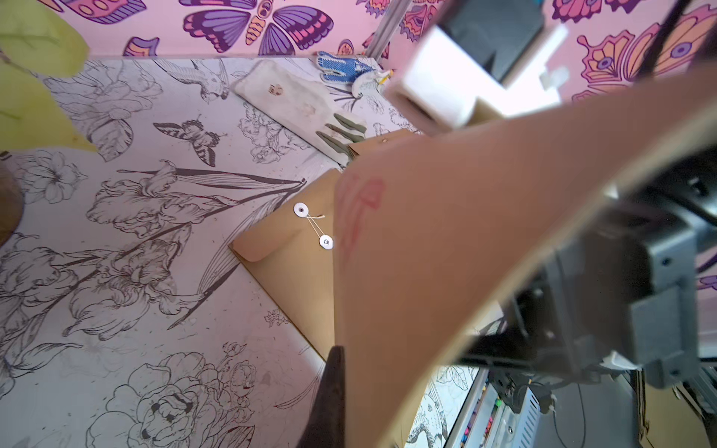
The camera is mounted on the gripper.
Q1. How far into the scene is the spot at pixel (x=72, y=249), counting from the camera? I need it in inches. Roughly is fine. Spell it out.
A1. Ten inches

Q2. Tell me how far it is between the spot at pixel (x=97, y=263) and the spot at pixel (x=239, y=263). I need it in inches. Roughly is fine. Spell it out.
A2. Six inches

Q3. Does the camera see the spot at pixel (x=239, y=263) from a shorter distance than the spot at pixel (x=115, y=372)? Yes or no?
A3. No

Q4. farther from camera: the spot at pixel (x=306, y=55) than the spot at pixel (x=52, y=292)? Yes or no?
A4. Yes

